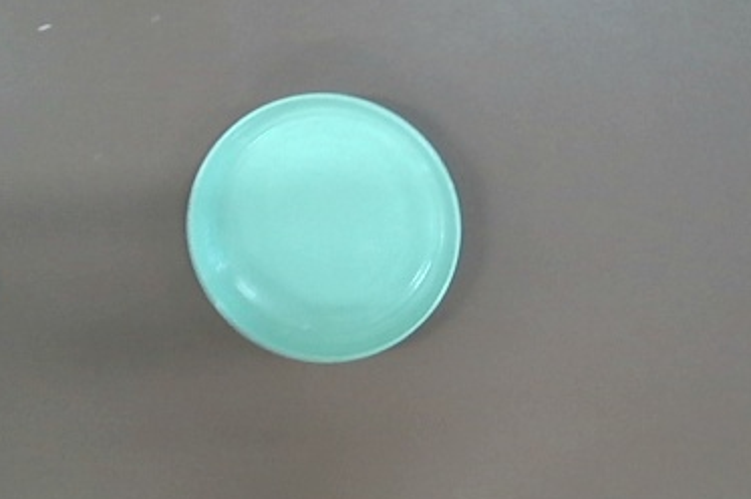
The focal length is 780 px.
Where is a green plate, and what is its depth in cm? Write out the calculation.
Location: (323, 214)
Edge pixels: (228, 131), (420, 323)
Apparent span = √((420 - 228)² + (323 - 131)²) = 272 px
True span ≈ 19.8 cm
Depth = focal length · true span / apparent span = 780 · 19.8 / 272 = 56.8 cm
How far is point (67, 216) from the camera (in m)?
0.595
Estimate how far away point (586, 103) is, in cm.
56.6
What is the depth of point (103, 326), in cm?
61.6
